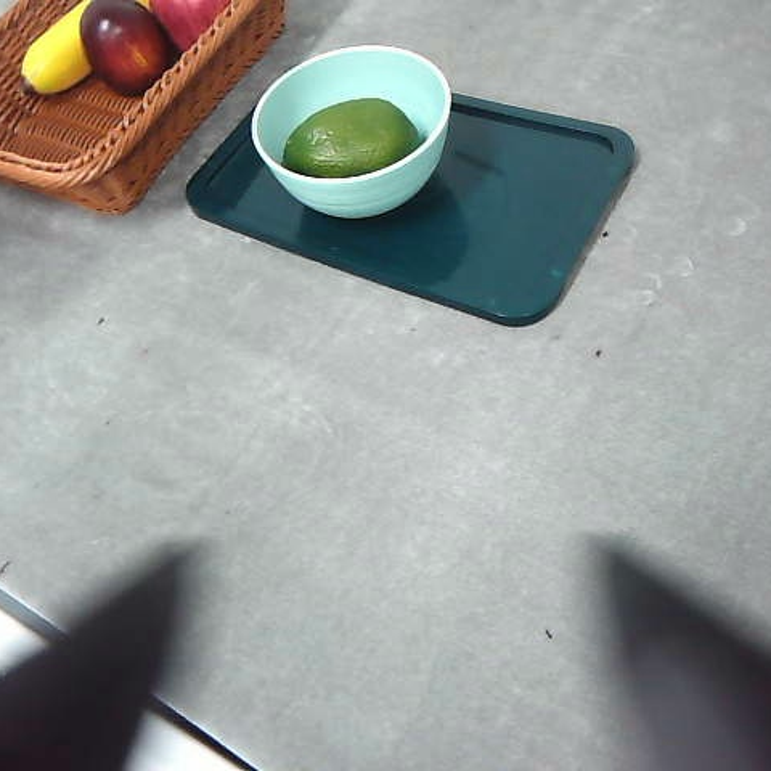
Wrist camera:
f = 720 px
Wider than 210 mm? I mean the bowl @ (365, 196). No
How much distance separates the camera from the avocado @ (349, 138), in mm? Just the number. 429
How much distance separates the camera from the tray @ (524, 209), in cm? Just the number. 44.3
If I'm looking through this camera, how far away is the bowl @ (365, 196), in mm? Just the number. 416
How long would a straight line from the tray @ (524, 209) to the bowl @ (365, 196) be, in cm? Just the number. 10.0
